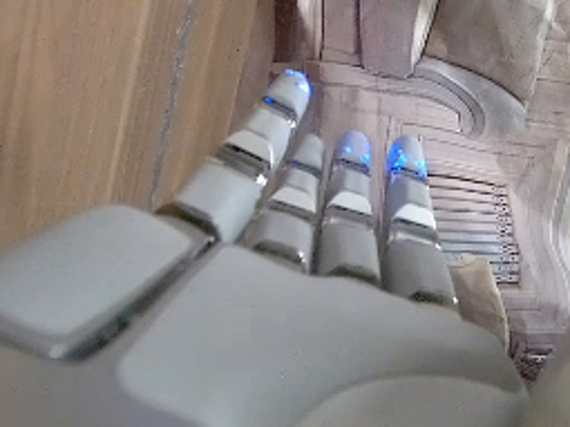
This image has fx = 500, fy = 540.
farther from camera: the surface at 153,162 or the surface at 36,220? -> surface at 153,162
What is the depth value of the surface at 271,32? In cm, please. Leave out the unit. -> 63.4
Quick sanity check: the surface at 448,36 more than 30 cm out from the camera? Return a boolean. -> True
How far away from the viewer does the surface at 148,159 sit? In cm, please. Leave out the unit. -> 41.8
